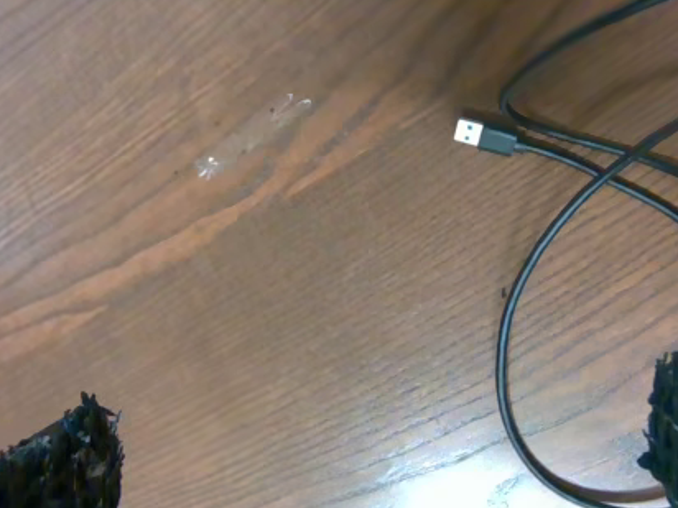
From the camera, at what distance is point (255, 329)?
0.310 metres

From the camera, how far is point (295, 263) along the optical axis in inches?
11.92

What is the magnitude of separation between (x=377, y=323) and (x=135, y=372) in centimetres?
16.0

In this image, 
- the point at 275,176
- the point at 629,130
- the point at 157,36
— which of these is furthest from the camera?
the point at 157,36

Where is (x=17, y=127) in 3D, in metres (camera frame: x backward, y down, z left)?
(-0.383, -0.090, 0.227)

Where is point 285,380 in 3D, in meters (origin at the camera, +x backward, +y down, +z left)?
(-0.303, 0.071, 0.029)

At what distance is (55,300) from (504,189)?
297 millimetres

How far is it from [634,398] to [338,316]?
15.0 cm

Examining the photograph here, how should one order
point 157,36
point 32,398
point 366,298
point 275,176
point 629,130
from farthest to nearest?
point 32,398, point 157,36, point 275,176, point 366,298, point 629,130

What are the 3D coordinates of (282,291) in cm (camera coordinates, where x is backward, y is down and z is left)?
(-30.5, 2.1, 3.2)

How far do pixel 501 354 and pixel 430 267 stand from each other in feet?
0.183

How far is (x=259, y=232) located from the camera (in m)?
0.312

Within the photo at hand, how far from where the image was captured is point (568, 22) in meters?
0.255

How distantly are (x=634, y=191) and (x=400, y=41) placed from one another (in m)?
0.142

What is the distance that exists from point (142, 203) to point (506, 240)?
0.223 m

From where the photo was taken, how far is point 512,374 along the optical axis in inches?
10.29

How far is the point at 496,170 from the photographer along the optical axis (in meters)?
0.266

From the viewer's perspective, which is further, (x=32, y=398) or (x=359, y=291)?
(x=32, y=398)

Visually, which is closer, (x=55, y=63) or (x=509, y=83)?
(x=509, y=83)

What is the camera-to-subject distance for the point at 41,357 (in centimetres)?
36.6

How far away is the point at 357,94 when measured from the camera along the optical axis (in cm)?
29.3

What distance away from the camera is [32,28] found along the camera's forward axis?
0.381m

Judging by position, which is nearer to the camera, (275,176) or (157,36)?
(275,176)
